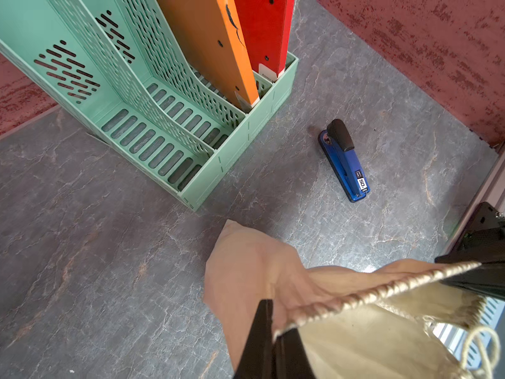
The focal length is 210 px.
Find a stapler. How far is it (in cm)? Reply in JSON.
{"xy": [335, 138], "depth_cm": 41.4}
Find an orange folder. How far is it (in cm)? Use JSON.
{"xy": [203, 21], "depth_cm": 24.0}
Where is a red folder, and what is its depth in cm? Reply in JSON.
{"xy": [266, 16], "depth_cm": 30.5}
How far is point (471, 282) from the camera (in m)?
0.121
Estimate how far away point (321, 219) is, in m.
0.409
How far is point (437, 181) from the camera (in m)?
0.466
